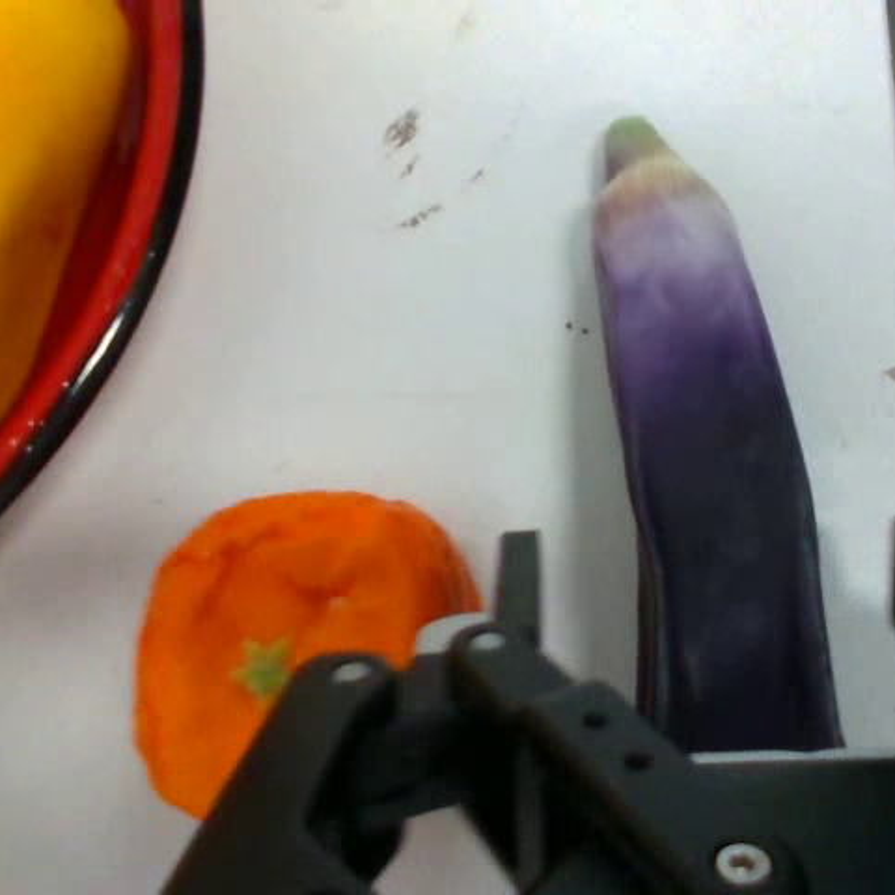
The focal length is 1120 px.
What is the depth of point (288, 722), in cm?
12.3
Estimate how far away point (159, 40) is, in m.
0.210
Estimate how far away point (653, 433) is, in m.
0.210
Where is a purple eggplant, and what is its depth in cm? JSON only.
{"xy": [713, 485], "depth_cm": 20.7}
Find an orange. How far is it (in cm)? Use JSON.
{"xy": [284, 625], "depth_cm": 16.0}
